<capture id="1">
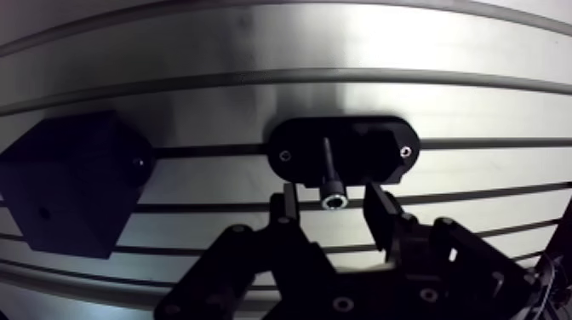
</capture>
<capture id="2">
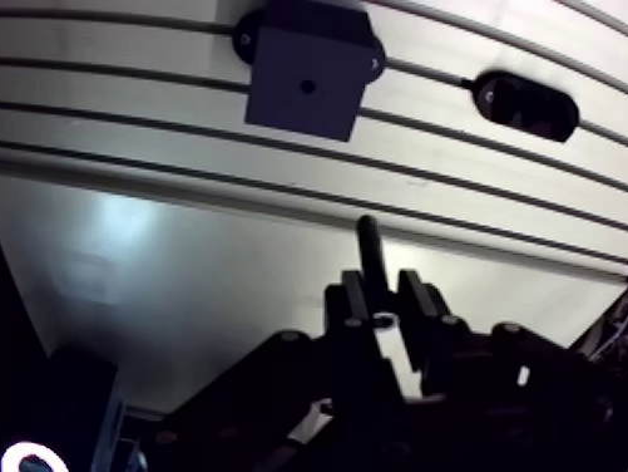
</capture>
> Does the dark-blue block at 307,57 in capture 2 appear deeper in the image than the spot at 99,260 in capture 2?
No.
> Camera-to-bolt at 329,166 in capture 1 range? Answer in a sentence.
It's 7 in away.
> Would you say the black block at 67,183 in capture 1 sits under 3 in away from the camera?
No.
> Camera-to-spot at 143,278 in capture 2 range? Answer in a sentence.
The camera is 21 in from the spot at 143,278 in capture 2.
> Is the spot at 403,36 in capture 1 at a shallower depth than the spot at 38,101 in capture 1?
Yes.
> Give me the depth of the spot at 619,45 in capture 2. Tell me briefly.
About 13 in.
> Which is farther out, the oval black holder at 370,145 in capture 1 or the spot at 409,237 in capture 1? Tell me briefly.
the oval black holder at 370,145 in capture 1
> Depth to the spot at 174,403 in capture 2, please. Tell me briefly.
Roughly 31 in from the viewpoint.
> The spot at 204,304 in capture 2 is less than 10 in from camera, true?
No.
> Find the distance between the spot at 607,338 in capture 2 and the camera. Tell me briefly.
Depth: 23 in.
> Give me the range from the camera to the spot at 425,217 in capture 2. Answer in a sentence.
It's about 19 in away.
